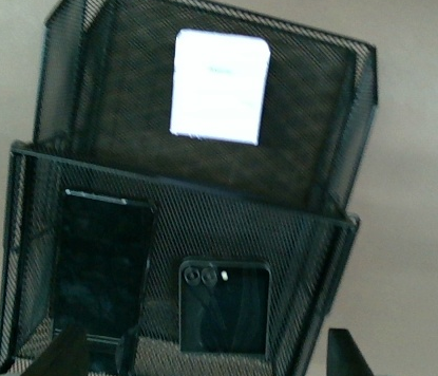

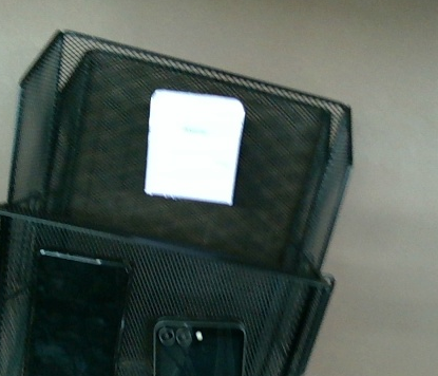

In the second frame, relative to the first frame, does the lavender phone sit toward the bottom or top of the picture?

bottom

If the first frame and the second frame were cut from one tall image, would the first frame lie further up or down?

down

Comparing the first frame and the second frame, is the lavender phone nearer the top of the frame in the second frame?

no

